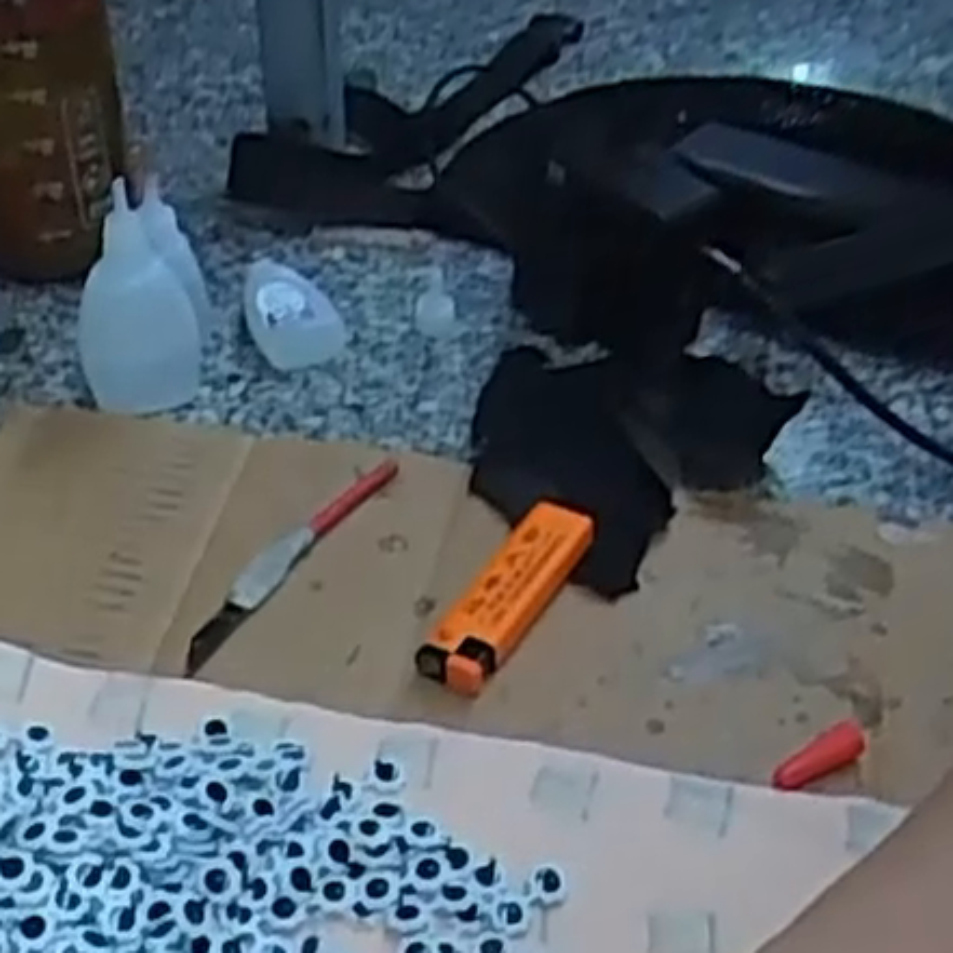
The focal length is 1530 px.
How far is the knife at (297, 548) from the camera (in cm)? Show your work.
Edge pixels: (184, 666), (393, 459)
Real size across the view ≈ 10.2 cm
Size in pixels = √((393 − 184)² + (666 − 459)²) = 294 px
Depth = focal length × real size ÷ size in pixels = 1530 × 10.2 ÷ 294 = 53.1 cm
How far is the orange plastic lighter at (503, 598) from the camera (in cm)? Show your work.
Edge pixels: (577, 511), (439, 683)
Real size across the view ≈ 7.2 cm
Size in pixels = √((577 − 439)² + (683 − 511)²) = 221 px
Depth = focal length × real size ÷ size in pixels = 1530 × 7.2 ÷ 221 = 49.8 cm
